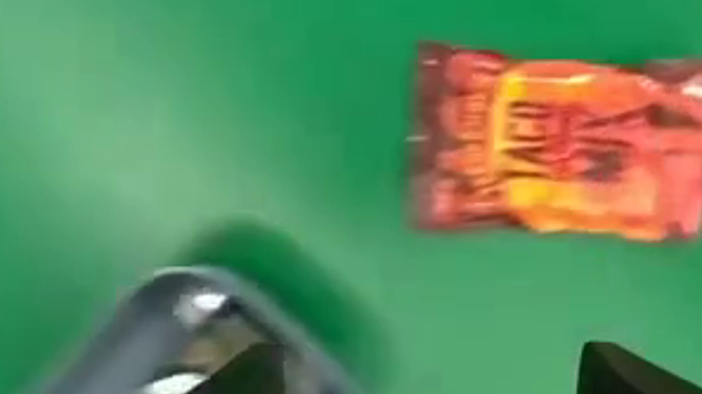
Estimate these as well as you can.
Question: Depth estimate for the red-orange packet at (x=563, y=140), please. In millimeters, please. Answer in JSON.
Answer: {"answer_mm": 317}

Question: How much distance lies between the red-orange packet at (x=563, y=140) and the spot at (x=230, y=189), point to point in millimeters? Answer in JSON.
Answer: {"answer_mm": 141}

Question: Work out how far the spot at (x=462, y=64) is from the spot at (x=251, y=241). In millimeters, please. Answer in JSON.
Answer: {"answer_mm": 116}

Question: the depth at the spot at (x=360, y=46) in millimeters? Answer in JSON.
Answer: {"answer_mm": 327}

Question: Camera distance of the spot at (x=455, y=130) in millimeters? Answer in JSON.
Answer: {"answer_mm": 324}

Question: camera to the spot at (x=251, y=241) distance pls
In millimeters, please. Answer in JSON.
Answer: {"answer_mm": 334}

